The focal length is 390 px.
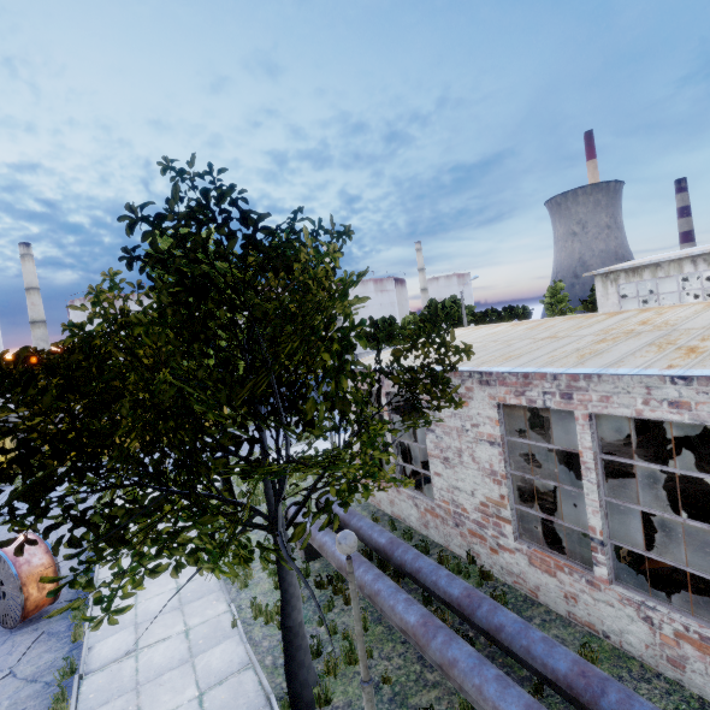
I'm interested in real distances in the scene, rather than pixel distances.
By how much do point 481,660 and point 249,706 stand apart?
4.25m

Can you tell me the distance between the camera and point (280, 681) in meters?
7.32

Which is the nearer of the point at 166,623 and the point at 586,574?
the point at 586,574

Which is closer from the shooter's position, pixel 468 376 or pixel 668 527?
pixel 468 376

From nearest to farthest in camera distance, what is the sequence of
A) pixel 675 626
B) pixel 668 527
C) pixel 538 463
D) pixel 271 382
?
1. pixel 271 382
2. pixel 675 626
3. pixel 668 527
4. pixel 538 463

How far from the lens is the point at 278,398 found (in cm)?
427

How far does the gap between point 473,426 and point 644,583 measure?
15.0 ft

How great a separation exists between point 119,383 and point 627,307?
34078mm

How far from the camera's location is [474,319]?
2404 inches

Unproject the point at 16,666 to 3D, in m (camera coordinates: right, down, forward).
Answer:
(-7.47, 6.85, 8.64)

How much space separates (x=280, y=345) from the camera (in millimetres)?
4386

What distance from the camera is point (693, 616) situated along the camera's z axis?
6.07 m

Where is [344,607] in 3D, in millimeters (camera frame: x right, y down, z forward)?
(-239, 5810, 9033)

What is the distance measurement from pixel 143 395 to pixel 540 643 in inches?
258

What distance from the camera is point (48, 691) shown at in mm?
7839

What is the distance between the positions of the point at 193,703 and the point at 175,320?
309 inches

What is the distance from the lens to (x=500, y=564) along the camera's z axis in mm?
9171

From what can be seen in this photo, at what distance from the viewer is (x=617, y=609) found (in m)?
6.93

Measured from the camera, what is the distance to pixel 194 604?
988 centimetres

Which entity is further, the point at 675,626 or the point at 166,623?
the point at 166,623

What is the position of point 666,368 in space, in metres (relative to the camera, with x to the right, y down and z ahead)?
(4.61, 0.20, 5.74)

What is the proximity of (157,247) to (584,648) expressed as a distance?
8.77 metres

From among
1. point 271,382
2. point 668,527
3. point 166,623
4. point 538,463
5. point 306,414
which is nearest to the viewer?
point 306,414
